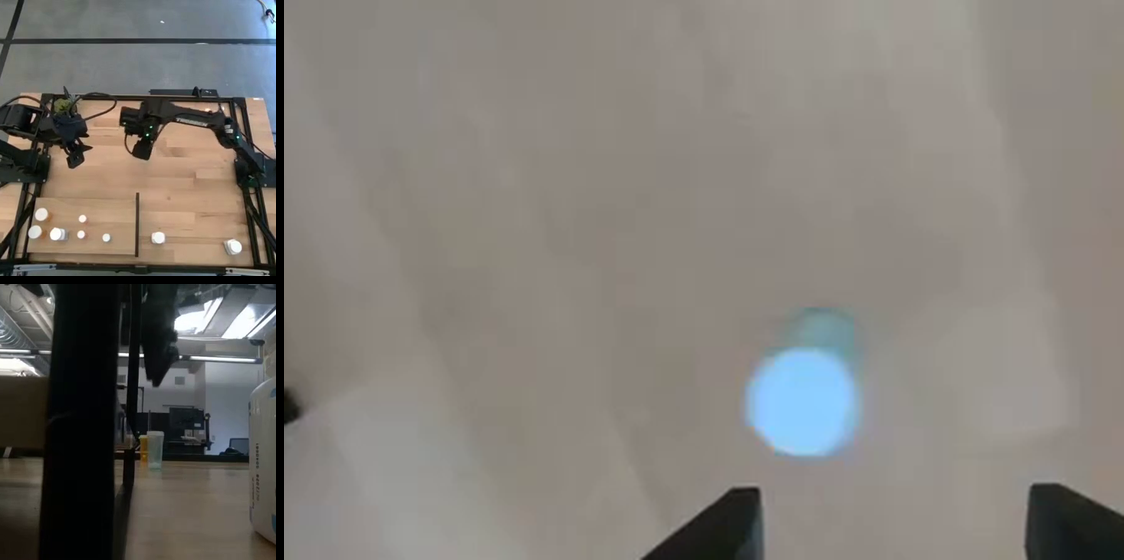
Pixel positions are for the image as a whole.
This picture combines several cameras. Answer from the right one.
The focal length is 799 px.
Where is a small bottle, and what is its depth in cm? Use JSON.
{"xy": [805, 402], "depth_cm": 18.6}
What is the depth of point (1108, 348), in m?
0.242
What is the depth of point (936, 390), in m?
0.249
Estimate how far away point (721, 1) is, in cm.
22.2
